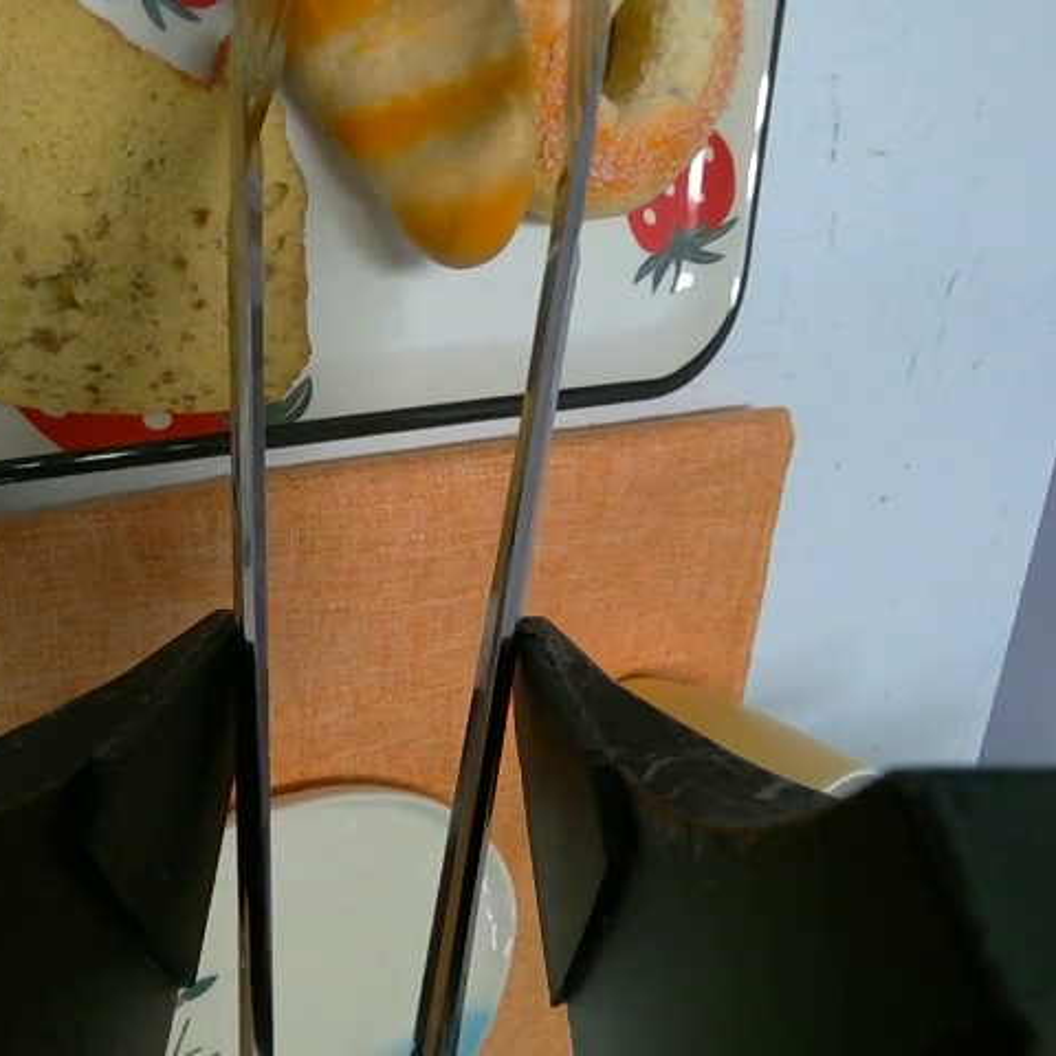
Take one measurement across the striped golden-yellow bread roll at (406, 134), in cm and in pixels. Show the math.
Real size ≈ 5.1 cm
Opposite edges: (331, 134), (535, 134)
Size in pixels = 535 − 331 = 204 px
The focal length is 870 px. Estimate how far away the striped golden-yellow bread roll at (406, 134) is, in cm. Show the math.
Depth = focal length × real size ÷ size in pixels = 870 × 5.1 ÷ 204 = 21.8 cm
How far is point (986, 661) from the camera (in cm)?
57.9
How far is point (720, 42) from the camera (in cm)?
25.2
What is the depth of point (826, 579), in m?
0.439
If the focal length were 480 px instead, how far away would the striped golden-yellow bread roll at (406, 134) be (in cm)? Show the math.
Depth = focal length × real size ÷ size in pixels = 480 × 5.1 ÷ 204 = 12.0 cm
